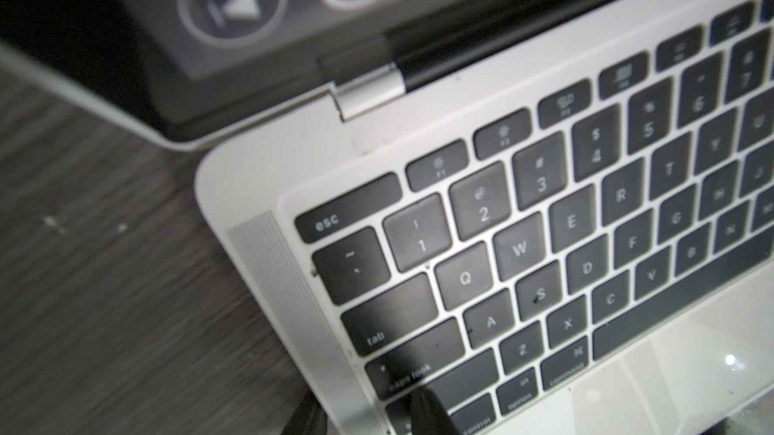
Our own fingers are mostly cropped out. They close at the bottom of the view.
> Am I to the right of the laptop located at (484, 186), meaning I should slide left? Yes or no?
No
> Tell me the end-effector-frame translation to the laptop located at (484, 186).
Right 0.032 m / up 0.066 m / forward 0.012 m
